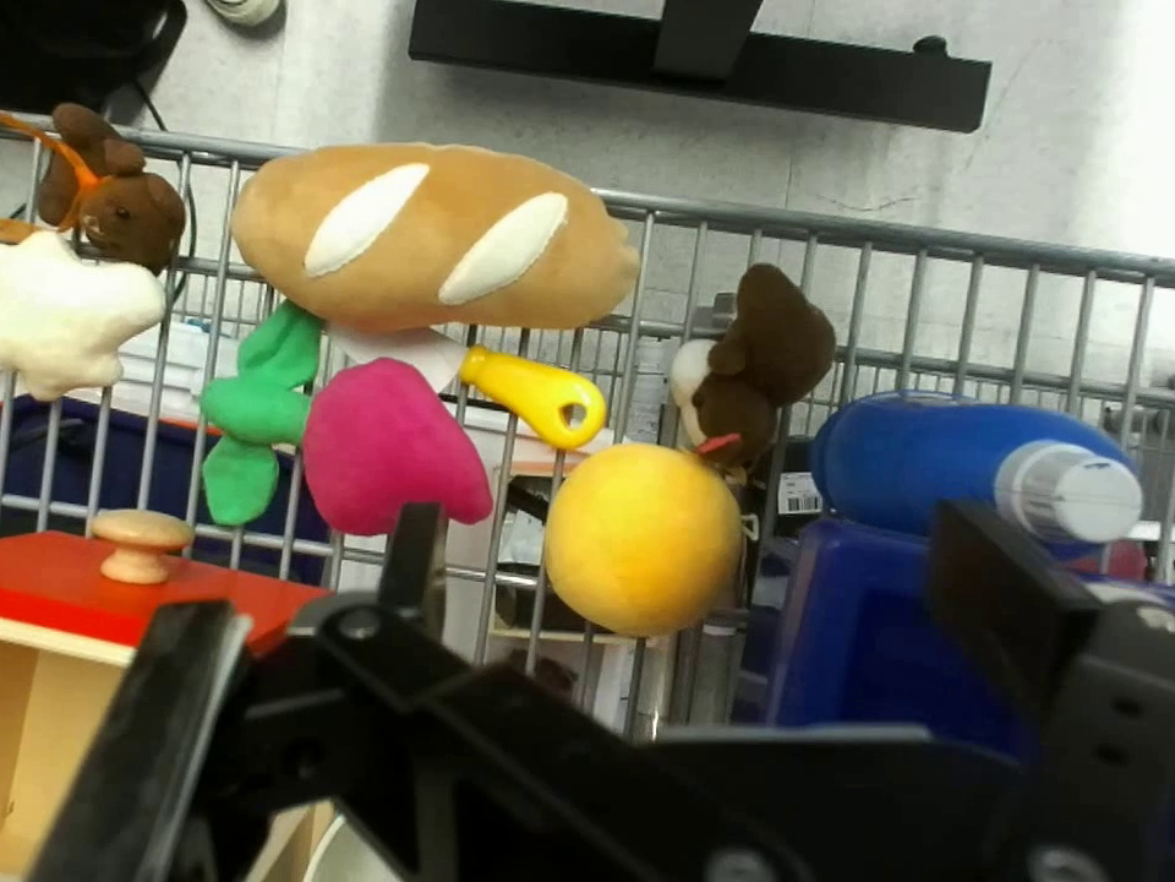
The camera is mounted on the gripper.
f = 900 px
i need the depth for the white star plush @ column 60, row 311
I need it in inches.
12.8 inches

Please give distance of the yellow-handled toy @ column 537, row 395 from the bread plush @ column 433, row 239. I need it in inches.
2.8 inches

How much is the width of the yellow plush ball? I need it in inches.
2.6 inches

